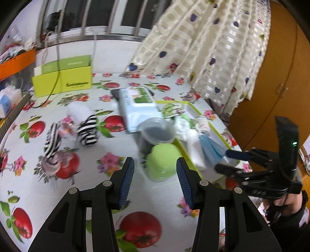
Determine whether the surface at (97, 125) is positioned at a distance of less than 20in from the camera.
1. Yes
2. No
1. Yes
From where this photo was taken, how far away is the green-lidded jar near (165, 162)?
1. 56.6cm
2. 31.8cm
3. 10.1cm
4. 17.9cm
4. 17.9cm
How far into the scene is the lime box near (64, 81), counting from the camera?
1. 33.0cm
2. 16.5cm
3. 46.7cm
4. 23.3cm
1. 33.0cm
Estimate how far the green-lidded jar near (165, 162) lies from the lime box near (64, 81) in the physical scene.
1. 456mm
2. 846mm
1. 456mm
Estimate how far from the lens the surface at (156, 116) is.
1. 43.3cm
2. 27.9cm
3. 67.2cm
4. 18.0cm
2. 27.9cm
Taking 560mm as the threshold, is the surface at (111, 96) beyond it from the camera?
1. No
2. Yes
1. No
